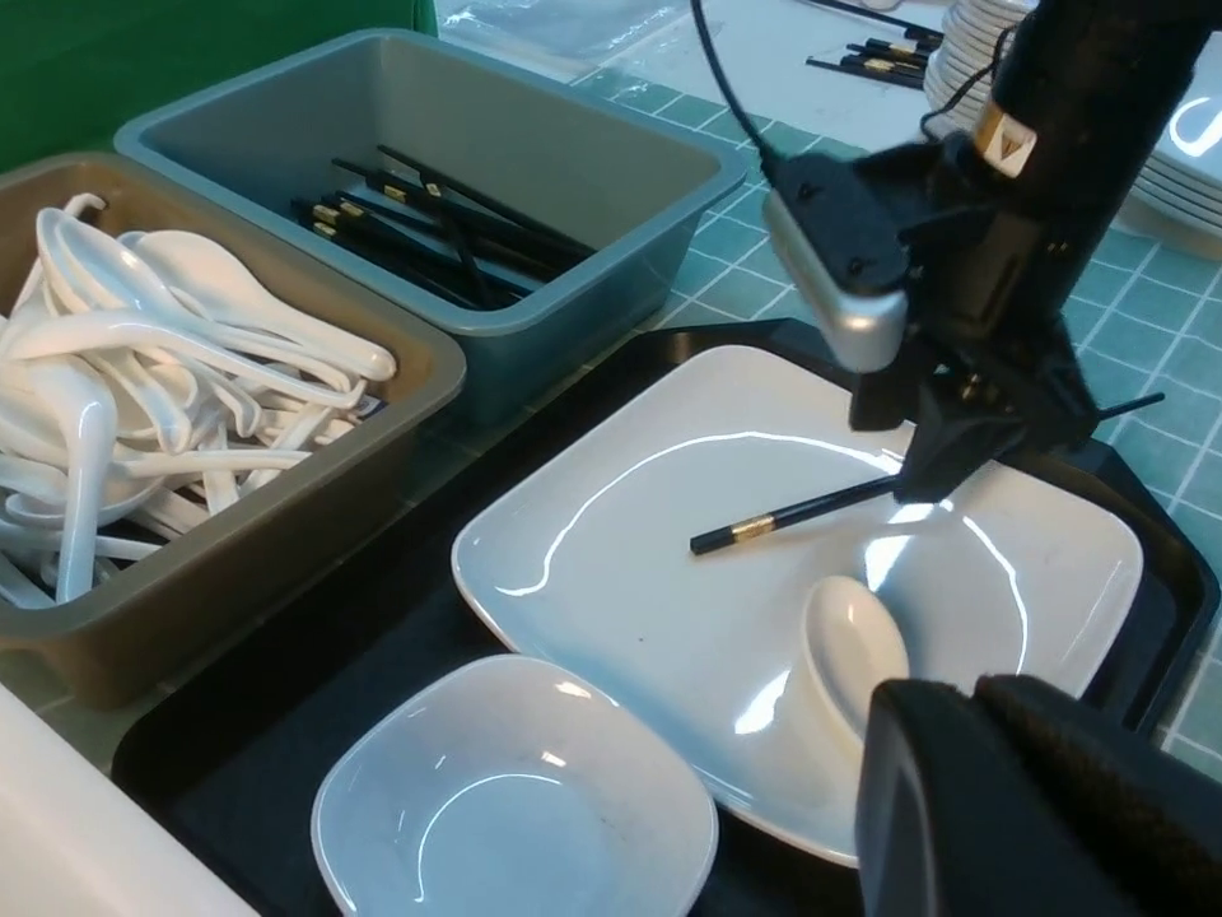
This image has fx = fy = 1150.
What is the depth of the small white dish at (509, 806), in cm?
40.3
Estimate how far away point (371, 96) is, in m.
0.775
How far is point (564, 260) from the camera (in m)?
0.699
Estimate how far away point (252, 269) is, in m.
0.568
